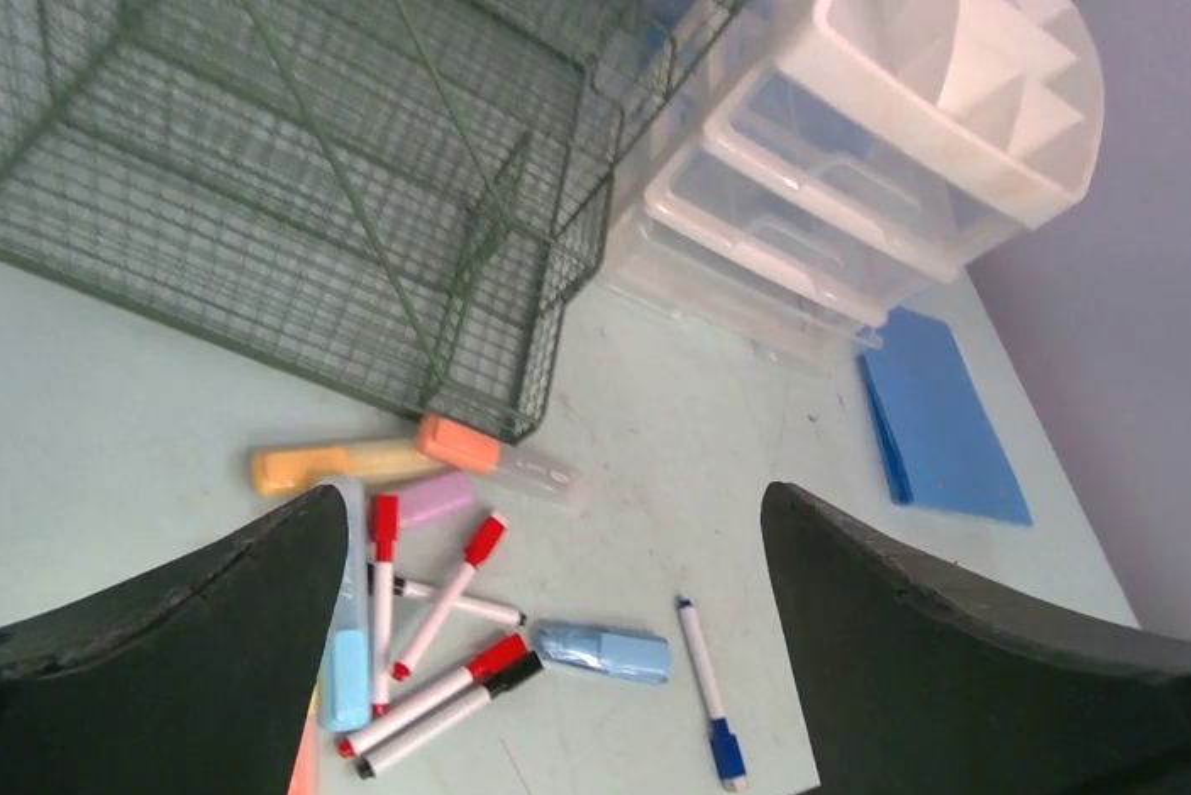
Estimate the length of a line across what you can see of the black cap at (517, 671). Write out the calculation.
Real span ≈ 3.2 cm
Opposite edges: (489, 690), (540, 657)
Apparent span = √((540 − 489)² + (690 − 657)²) = 61 px
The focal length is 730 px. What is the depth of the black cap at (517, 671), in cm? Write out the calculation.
Distance = focal length × real span ÷ apparent span = 730 × 3.2 ÷ 61 = 38.3 cm
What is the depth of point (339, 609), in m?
0.344
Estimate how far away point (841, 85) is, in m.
0.401
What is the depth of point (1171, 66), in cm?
72.8
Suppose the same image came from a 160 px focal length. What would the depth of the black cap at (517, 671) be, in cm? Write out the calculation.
Distance = focal length × real span ÷ apparent span = 160 × 3.2 ÷ 61 = 8.4 cm
